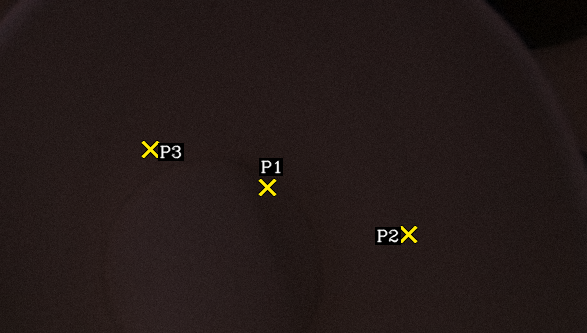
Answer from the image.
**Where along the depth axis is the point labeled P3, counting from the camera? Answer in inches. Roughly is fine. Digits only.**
5

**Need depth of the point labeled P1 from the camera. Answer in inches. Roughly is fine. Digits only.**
6

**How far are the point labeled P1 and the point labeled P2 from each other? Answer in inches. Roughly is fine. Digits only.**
2

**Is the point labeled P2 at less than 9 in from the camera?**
yes

